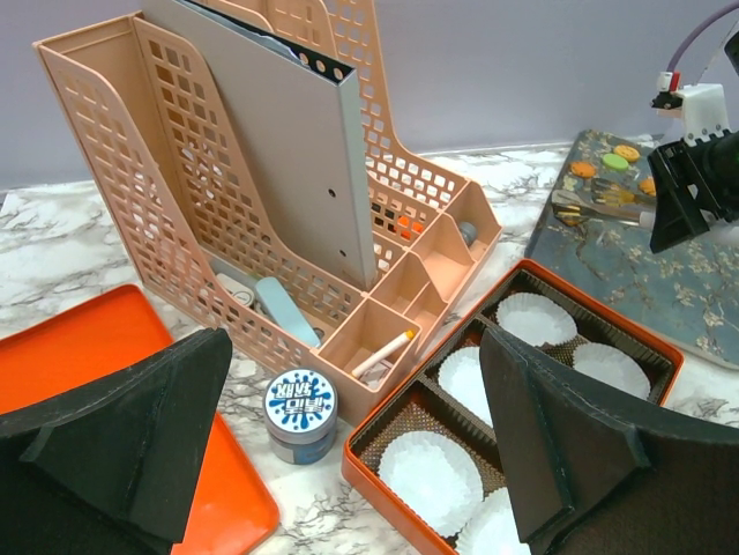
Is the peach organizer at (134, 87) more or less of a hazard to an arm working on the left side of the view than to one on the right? more
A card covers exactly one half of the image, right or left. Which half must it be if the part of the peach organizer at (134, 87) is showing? right
